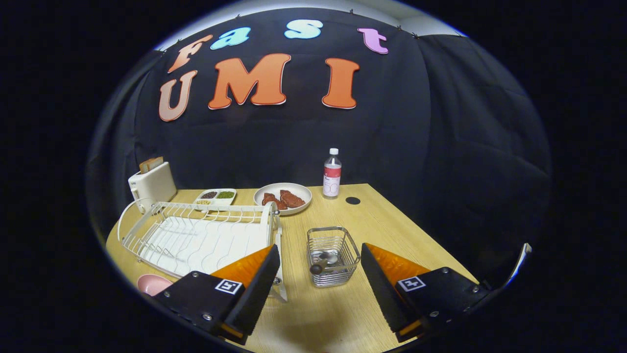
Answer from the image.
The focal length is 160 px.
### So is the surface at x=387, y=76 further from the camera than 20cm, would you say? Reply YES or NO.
YES

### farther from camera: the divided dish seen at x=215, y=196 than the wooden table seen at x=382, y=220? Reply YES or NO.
YES

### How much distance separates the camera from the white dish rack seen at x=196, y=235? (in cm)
Roughly 29.3cm

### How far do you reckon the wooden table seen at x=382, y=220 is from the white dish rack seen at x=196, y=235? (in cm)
Roughly 51.0cm

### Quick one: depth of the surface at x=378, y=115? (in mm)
Roughly 661mm

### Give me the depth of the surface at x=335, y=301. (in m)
Roughly 0.185m

